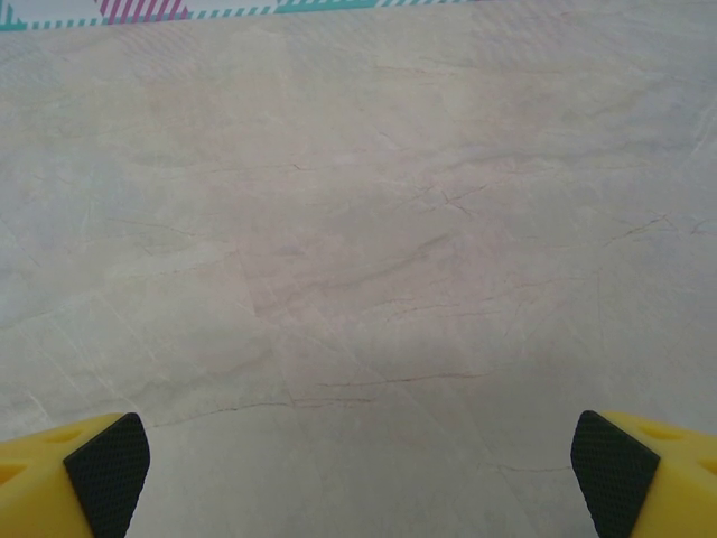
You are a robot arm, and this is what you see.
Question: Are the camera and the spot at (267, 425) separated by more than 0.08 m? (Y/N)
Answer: Y

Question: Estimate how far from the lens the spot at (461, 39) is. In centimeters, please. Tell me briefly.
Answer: The range from the camera to the spot at (461, 39) is 31.3 cm.

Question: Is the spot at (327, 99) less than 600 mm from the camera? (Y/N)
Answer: Y

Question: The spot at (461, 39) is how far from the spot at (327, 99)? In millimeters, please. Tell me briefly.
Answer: Straight-line distance, the spot at (327, 99) to the spot at (461, 39): 111 mm.

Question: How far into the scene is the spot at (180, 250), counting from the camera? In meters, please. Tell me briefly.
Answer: The estimated depth of the spot at (180, 250) from the camera is 0.222 m.

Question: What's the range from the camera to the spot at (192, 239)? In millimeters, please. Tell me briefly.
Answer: The range from the camera to the spot at (192, 239) is 226 mm.

